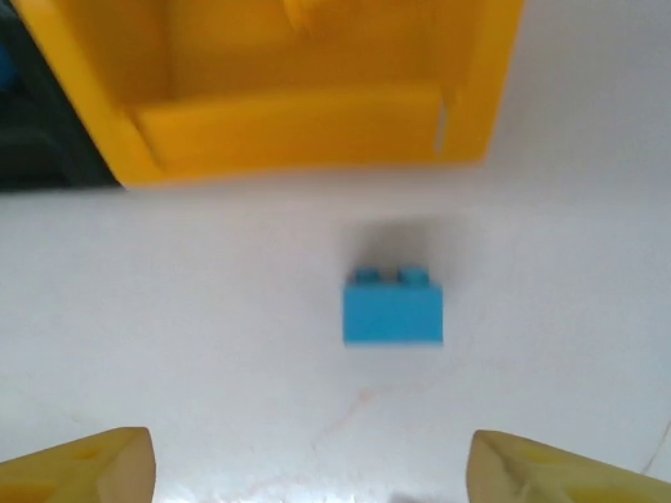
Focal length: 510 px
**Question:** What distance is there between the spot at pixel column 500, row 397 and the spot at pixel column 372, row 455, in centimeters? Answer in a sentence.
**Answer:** The distance separating the spot at pixel column 500, row 397 and the spot at pixel column 372, row 455 is roughly 5.4 cm.

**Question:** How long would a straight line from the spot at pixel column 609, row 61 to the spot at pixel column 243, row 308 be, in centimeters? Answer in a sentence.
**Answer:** From the spot at pixel column 609, row 61 to the spot at pixel column 243, row 308 it is 16.2 cm.

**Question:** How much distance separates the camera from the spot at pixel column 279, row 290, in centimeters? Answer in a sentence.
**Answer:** The spot at pixel column 279, row 290 sits 19.6 cm from the camera.

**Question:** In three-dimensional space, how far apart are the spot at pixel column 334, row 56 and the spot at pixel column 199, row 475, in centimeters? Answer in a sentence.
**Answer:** The 3D distance between the spot at pixel column 334, row 56 and the spot at pixel column 199, row 475 comes to 17.3 cm.

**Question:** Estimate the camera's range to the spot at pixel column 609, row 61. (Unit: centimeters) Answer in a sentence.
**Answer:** Looking through the camera, the spot at pixel column 609, row 61 is about 18.8 cm away.

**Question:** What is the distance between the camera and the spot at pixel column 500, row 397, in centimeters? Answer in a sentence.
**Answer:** The distance from the camera to the spot at pixel column 500, row 397 is 19.2 cm.

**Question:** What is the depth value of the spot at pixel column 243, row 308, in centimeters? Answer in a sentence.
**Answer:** From the look of it, the spot at pixel column 243, row 308 is 19.7 cm from the camera.

